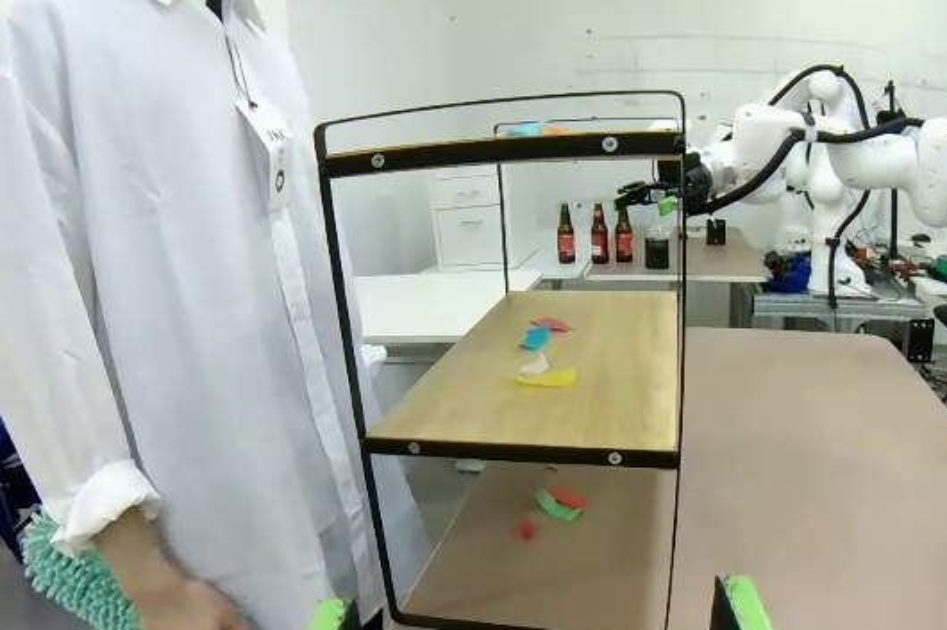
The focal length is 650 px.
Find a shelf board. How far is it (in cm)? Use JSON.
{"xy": [590, 577], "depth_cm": 51.5}
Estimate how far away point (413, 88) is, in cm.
282.5
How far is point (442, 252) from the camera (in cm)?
205.7
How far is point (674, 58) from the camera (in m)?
3.08
